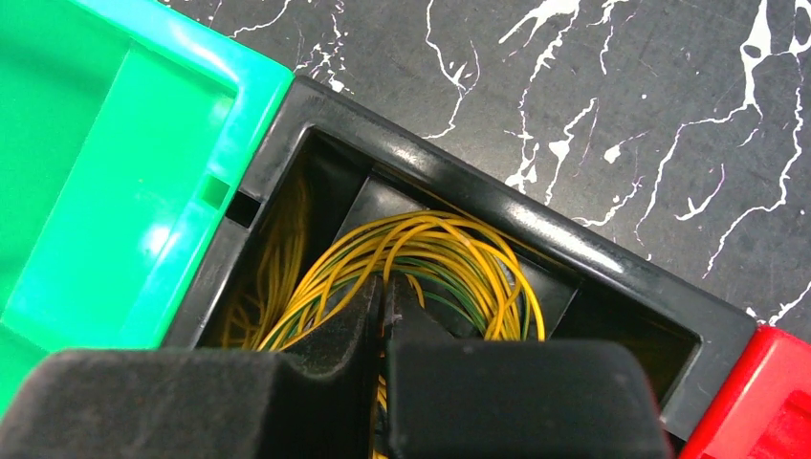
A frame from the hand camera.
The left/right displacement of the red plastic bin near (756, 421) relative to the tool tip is 8.3cm right.
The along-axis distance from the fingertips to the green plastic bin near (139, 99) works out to 8.1cm.
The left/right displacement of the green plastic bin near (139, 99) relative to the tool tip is 10.9cm left.
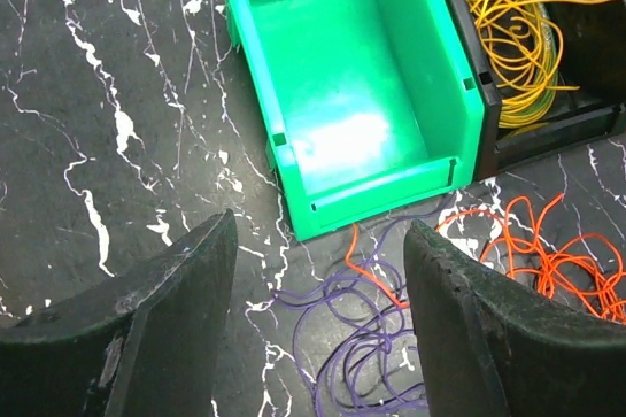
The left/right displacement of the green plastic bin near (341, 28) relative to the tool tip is 1.5cm right.
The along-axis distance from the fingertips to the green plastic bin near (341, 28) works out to 22.2cm.
